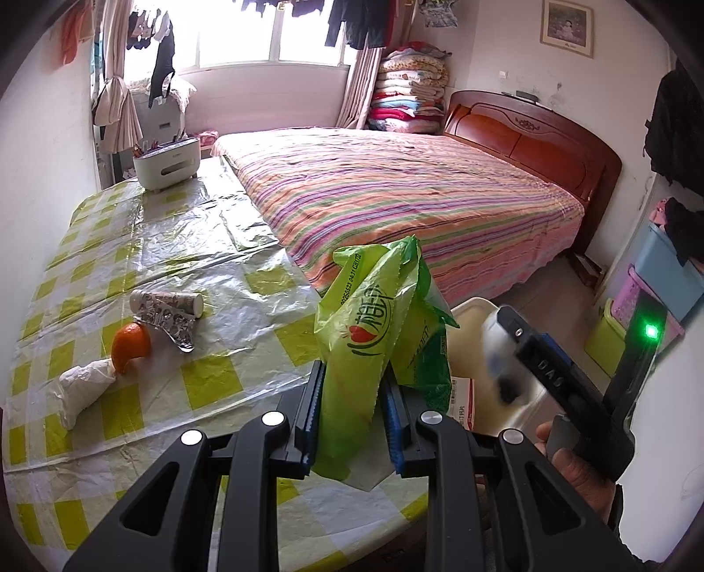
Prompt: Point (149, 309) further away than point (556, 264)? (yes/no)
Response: No

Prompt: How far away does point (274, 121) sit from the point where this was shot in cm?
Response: 224.5 cm

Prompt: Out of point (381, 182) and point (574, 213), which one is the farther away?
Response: Point (574, 213)

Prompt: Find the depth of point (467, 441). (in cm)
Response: 6.6 cm

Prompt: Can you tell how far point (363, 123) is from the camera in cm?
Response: 240.2 cm

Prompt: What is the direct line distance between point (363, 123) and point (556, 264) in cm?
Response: 226.6 cm

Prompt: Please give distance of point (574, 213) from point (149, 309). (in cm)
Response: 189.4 cm

